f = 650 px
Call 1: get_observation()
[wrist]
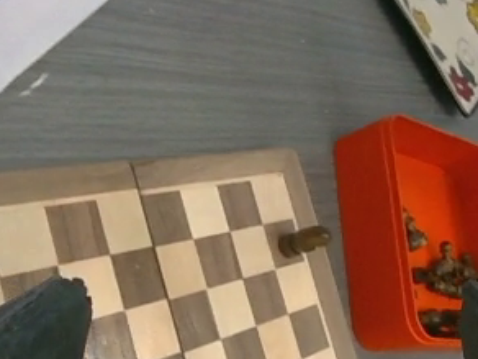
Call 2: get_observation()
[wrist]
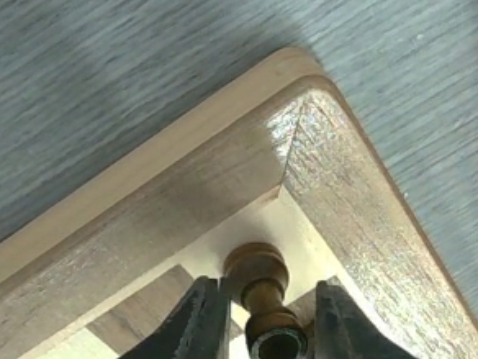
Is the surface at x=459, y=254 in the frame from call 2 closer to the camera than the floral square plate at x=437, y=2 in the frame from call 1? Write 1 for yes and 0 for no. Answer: 1
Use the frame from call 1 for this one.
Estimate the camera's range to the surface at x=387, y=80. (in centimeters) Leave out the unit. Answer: 62.7
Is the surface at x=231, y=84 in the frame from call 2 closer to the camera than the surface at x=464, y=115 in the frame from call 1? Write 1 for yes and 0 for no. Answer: 1
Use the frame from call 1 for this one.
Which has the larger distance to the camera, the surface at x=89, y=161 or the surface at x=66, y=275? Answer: surface at x=89, y=161
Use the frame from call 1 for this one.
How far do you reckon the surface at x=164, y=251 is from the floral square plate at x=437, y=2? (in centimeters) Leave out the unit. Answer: 50.9
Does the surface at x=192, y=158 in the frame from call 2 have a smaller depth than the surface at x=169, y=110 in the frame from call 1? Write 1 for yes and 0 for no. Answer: 1
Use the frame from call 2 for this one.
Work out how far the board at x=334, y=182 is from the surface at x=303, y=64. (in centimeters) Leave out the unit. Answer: 3.0
